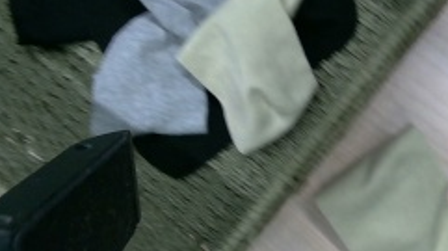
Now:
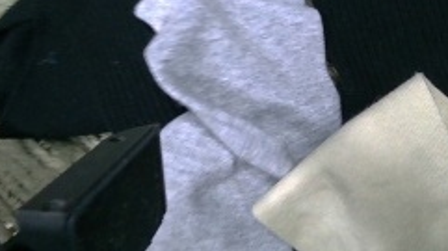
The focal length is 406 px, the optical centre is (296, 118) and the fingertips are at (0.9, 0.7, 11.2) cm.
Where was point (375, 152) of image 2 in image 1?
[240, 14]
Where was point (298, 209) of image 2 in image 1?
[202, 53]
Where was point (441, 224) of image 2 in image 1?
[283, 54]
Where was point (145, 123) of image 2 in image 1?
[114, 27]
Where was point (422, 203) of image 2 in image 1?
[270, 40]
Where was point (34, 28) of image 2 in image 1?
out of view
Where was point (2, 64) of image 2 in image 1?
[23, 1]
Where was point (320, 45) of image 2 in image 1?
out of view
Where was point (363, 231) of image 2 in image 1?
[236, 54]
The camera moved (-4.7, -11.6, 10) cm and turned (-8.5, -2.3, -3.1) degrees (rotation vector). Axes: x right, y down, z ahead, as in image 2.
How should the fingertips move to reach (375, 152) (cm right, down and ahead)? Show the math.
In image 1: (240, 14)
Lens distortion: small
With the camera's turn undone = (240, 14) rotated by (8.5, 2.3, 3.1) degrees = (262, -55)
Parallax in y = -55 − 152 = -207 px
Pixels from centre = -55 − 118 = -173 px
Depth = (focal length × move down − pixels from centre × move ahead) / parallax = (406 × (-11.6) − (-173) × 10) / (-207) = (-4709.6 − (-1730)) / (-207) = -2979.6 / (-207) = 14.4 cm
Right of the camera = (x − centre x) × depth / focal length = (375 − 296) × 14.4 / 406 = 2.8 cm
Down from the camera = (y − centre y) × depth / focal length = (152 − 118) × 14.4 / 406 = 1.2 cm
Offset = (right, down, depth) − fingertips = (2.8, 1.2, 14.4) − (0.9, 0.7, 11.2) = (1.9, 0.5, 3.2) cm
Would the fingertips close on that exact spot? no
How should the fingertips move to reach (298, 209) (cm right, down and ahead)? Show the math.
In image 1: (202, 53)
Lens distortion: small
With the camera's turn undone = (202, 53) rotated by (8.5, 2.3, 3.1) degrees = (221, -15)
Parallax in y = -15 − 209 = -224 px
Pixels from centre = -15 − 118 = -133 px
Depth = (focal length × move down − pixels from centre × move ahead) / parallax = (406 × (-11.6) − (-133) × 10) / (-224) = (-4709.6 − (-1330)) / (-224) = -3379.6 / (-224) = 15.1 cm
Right of the camera = (x − centre x) × depth / focal length = (298 − 296) × 15.1 / 406 = 0.1 cm
Down from the camera = (y − centre y) × depth / focal length = (209 − 118) × 15.1 / 406 = 3.4 cm
Offset = (right, down, depth) − fingertips = (0.1, 3.4, 15.1) − (0.9, 0.7, 11.2) = (-0.8, 2.7, 3.9) cm
Would the fingertips close on that exact spot? no
